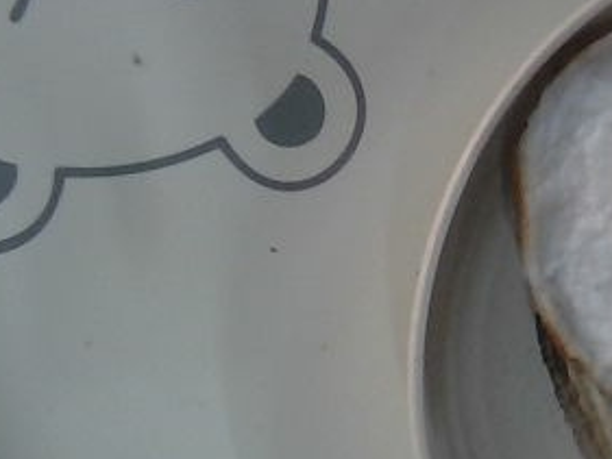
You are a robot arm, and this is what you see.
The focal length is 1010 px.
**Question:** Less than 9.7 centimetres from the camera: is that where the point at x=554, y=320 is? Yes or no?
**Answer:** no

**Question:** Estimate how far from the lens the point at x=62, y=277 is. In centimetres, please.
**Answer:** 22.0 centimetres

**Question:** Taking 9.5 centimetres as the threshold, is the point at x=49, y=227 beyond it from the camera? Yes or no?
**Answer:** yes

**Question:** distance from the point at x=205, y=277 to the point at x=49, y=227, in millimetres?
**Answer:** 36 millimetres

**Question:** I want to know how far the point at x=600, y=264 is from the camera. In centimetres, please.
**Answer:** 21.7 centimetres

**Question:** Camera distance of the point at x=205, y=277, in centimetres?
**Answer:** 22.8 centimetres

